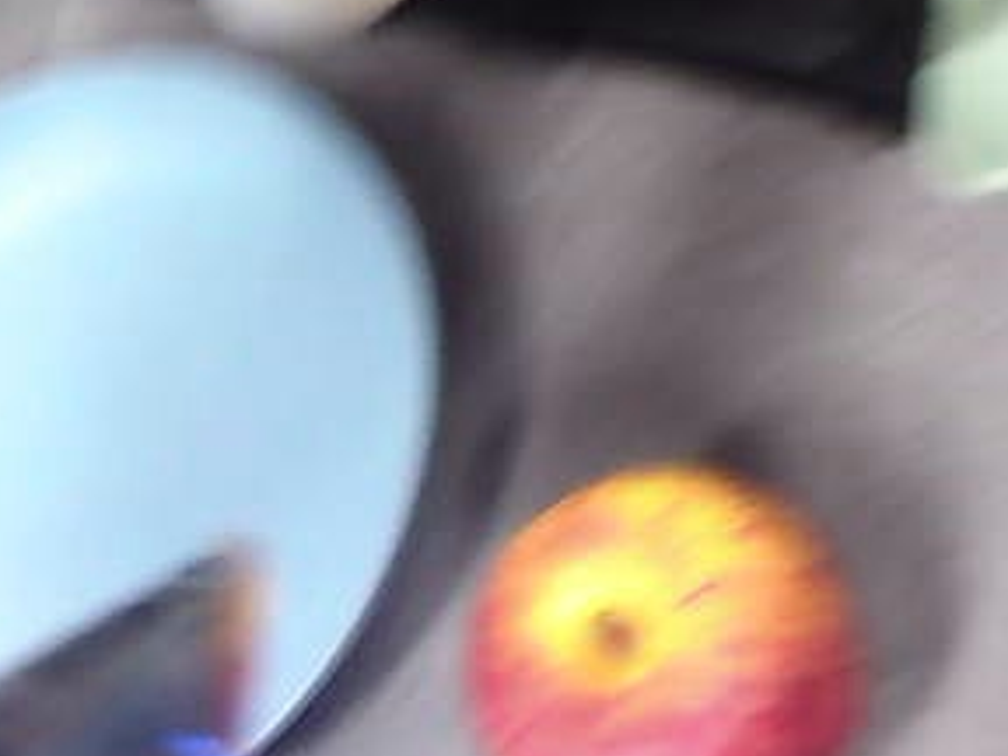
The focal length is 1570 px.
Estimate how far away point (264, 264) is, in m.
0.401
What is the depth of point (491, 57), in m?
0.408
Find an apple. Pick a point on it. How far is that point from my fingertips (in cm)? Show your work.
Where the fingertips would meet: pixel (670, 579), depth: about 13.4 cm
Apple: pixel (663, 652), depth: about 27.7 cm
Ahead = object depth - fingertip depth = 27.7 - 13.4 = 14.3 cm
Right of the fingertips: about -0.1 cm
Down from the fingertips: about 4.1 cm
Straight-line distance = sqrt(ahead^2 + right^2 + down^2) = sqrt(14.3^2 + (-0.1)^2 + 4.1^2) = 14.9 cm
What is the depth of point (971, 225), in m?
0.352
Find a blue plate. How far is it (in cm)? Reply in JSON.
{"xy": [68, 365], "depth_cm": 41.0}
